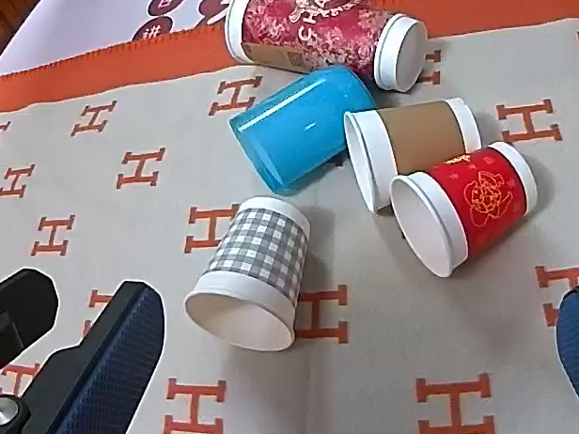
**Question:** After a 180-degree roll of the camera about its lens axis, is the red paper cup near (452,209) pictured to the right or left of the tall red floral cup near (285,26)?
(a) left
(b) right
**Answer:** a

**Question:** If the arm is centered on the red paper cup near (452,209) and needs to be centered on the blue cup near (289,132), does it move left or right in the camera view?
(a) left
(b) right
**Answer:** a

**Question:** With y measured downward from the top of the image, whose center has the higher y number, the tall red floral cup near (285,26) or the red paper cup near (452,209)?
(a) the tall red floral cup
(b) the red paper cup
**Answer:** b

